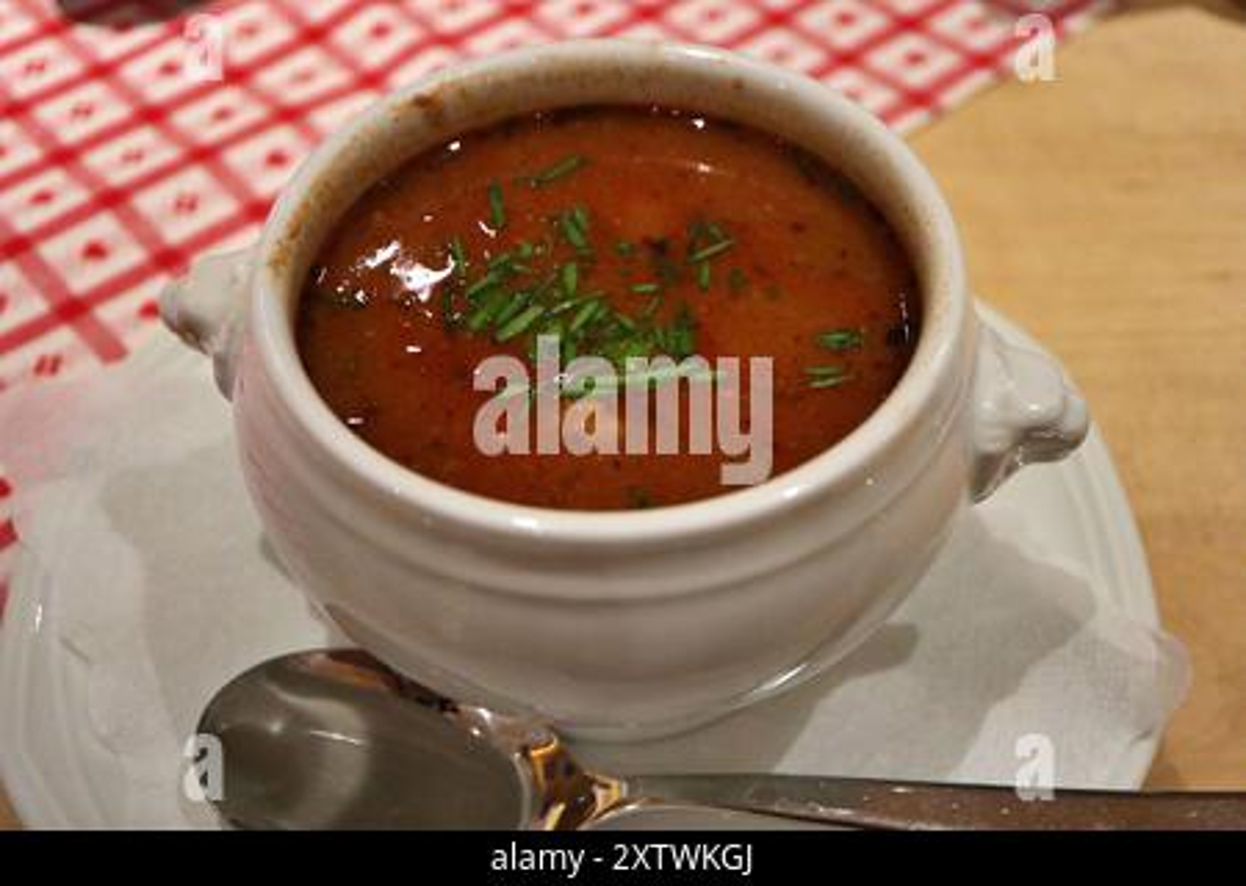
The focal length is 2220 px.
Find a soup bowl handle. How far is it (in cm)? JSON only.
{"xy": [1020, 413], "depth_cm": 36.6}
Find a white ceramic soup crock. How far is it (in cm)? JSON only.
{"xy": [652, 566], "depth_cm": 33.0}
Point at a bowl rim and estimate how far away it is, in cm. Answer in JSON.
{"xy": [621, 521], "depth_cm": 32.7}
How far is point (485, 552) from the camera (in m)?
0.330
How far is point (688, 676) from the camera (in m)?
0.348
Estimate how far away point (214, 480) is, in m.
0.433
